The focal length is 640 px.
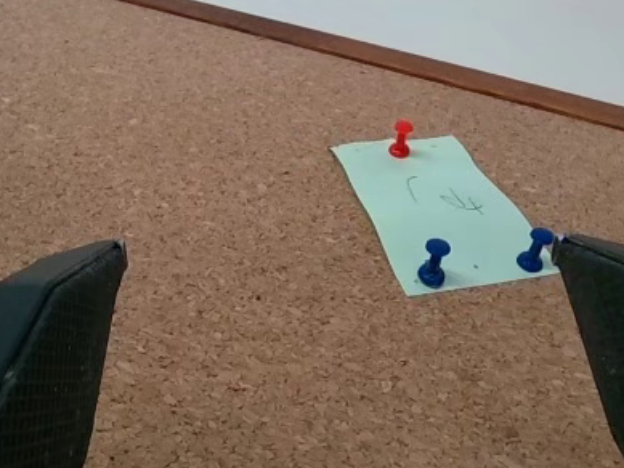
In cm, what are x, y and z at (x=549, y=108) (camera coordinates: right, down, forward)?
(9.8, -5.2, 26.3)

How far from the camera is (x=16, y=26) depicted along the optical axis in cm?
28.6

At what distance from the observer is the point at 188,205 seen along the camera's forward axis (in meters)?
0.20

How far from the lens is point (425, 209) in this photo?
20.3 centimetres

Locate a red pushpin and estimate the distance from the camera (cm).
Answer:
(401, 138), 22.6 cm

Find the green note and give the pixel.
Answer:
(446,215)

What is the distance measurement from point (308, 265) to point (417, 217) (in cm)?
4.2

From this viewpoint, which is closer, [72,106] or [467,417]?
[467,417]

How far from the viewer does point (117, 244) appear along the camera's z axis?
101 millimetres

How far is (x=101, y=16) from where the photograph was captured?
30.2 centimetres

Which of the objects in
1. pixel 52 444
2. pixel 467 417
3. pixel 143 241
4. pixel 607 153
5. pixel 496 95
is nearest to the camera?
pixel 52 444

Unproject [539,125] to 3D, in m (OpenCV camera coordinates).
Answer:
(0.091, -0.043, 0.254)

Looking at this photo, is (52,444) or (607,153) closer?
(52,444)

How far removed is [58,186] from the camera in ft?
0.64

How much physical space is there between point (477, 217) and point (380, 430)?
0.09 meters

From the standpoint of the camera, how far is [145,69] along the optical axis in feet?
0.86

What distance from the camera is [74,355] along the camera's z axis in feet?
0.26

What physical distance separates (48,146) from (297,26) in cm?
14.5
